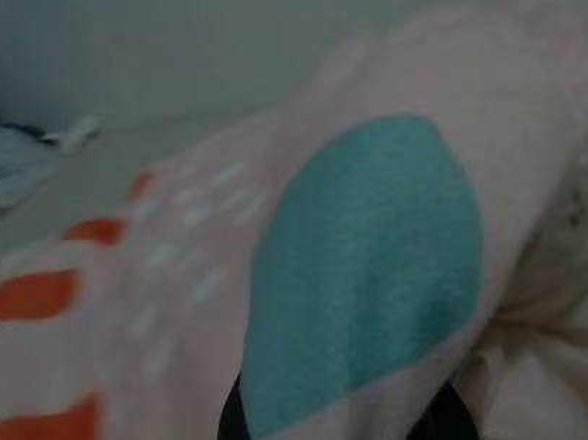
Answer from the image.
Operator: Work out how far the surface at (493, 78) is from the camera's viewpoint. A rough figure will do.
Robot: 0.09 m
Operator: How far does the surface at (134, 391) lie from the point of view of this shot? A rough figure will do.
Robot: 0.12 m
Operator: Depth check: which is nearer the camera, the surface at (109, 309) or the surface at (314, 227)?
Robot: The surface at (314, 227)
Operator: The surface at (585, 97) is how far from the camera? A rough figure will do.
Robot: 0.10 m
